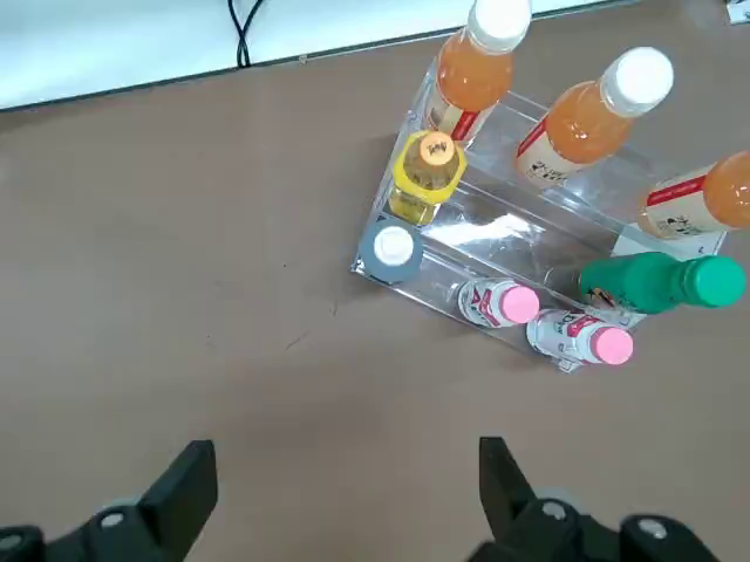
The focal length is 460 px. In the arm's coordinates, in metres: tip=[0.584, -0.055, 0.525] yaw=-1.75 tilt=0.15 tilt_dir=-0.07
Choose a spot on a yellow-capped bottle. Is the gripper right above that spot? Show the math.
Yellow-capped bottle: pixel (425, 175)
Where the gripper would land: (378, 331)
Error right in the image ~ 0.046 m
Error up in the image ~ 0.154 m
Image right, in the arm's axes = (cos(yaw), sin(yaw)) = (cos(-1.75), sin(-1.75)) = (-0.178, -0.984)
Image up, in the arm's axes = (-sin(yaw), cos(yaw)) = (0.984, -0.178)
Move = error right * image right + error up * image up = 0.046 * (-0.178, -0.984) + 0.154 * (0.984, -0.178) = (0.143, -0.073) m
Target = tip + move = (0.584, -0.055) + (0.143, -0.073) = (0.727, -0.128) m
Distance to move = sqrt(0.143**2 + (-0.073)**2) = 0.161 m
Lined up (within 0.02 m)? 0.161 >= 0.02, so no
